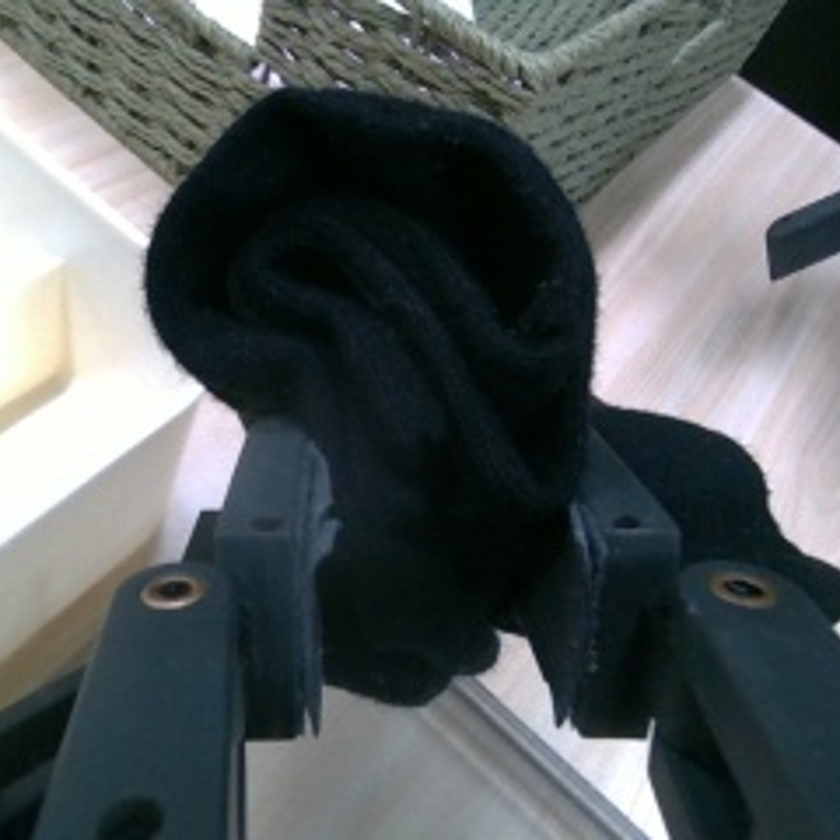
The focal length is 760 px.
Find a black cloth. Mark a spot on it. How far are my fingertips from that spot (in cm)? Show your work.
Where the fingertips would meet: pixel (409, 470), depth ≈ 11.4 cm
Black cloth: pixel (372, 271), depth ≈ 8.1 cm
Ahead = object depth - fingertip depth = 8.1 - 11.4 = -3.3 cm
Right of the fingertips ≈ -0.7 cm
Down from the fingertips ≈ -2.3 cm
Straight-line distance = sqrt(ahead^2 + right^2 + down^2) = sqrt((-3.3)^2 + (-0.7)^2 + (-2.3)^2) = 4.1 cm
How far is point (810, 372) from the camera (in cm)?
34.1
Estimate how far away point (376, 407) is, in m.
0.082
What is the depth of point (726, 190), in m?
0.406
